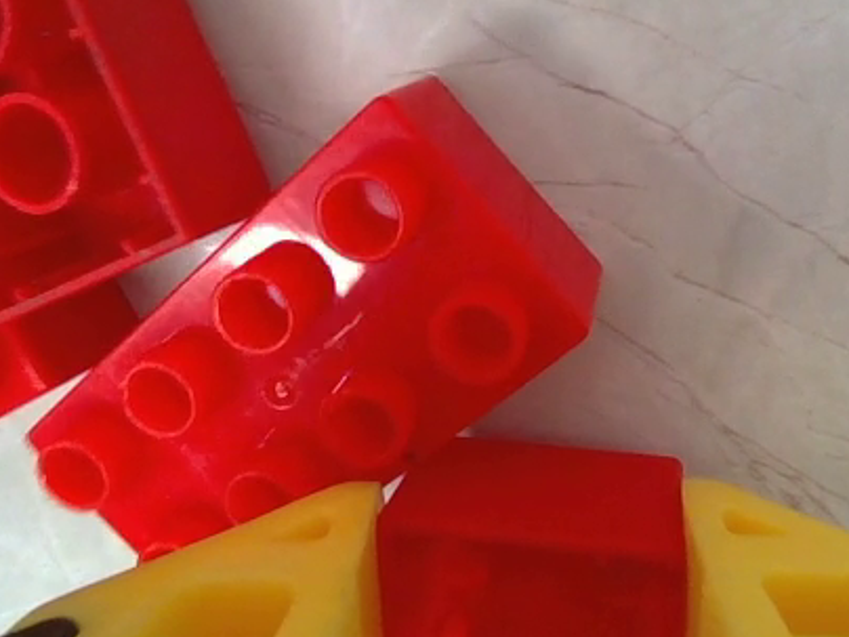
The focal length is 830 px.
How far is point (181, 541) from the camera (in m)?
0.101
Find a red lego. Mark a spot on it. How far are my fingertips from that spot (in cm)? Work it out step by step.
Where the fingertips would meet: at (528, 528), depth ≈ 9.3 cm
Red lego: at (406, 282), depth ≈ 8.7 cm
Forward = object depth - fingertip depth = 8.7 - 9.3 = -0.6 cm
Right of the fingertips ≈ -1.3 cm
Down from the fingertips ≈ -2.8 cm
Total distance = sqrt(forward^2 + right^2 + down^2) = sqrt((-0.6)^2 + (-1.3)^2 + (-2.8)^2) = 3.1 cm
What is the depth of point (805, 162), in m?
0.092
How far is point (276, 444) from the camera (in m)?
0.094
